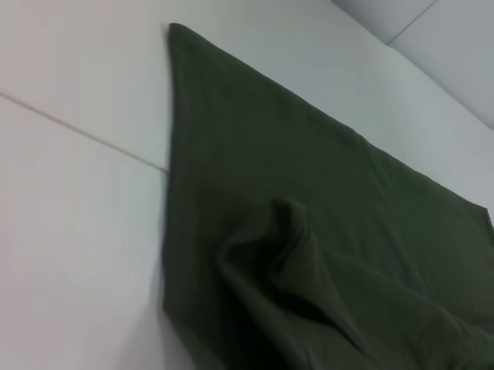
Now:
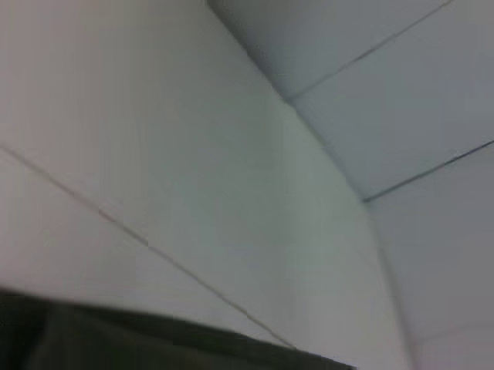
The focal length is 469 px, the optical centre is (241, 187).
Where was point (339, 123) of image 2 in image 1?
[445, 55]
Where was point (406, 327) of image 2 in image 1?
out of view
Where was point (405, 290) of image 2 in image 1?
out of view
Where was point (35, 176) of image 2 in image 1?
[163, 170]
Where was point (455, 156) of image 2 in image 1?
out of view
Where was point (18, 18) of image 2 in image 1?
[114, 18]
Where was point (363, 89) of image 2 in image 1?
[467, 11]
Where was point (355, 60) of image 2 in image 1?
out of view
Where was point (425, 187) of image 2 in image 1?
out of view
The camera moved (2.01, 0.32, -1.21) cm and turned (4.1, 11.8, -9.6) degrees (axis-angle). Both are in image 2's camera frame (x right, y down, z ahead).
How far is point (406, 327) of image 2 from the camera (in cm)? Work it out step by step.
Match in image 1: out of view, so can't triangulate
Estimated depth ≈ 90.1 cm
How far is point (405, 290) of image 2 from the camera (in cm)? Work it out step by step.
Match in image 1: out of view, so can't triangulate
Estimated depth ≈ 100.5 cm
